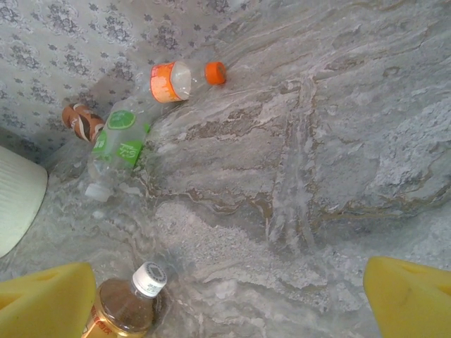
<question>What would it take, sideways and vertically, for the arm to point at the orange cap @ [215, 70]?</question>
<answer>0.6 inches to the left, then 1.4 inches up</answer>
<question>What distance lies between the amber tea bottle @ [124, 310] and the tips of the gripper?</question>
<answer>8.3 inches</answer>
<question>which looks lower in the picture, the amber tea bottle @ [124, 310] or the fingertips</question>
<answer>the amber tea bottle @ [124, 310]</answer>
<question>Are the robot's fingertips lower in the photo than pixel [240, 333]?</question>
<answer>no</answer>
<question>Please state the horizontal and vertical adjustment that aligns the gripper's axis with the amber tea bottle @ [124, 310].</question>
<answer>3.8 inches to the left, then 6.1 inches down</answer>
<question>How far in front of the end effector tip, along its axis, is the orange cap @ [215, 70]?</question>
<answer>13.0 inches</answer>
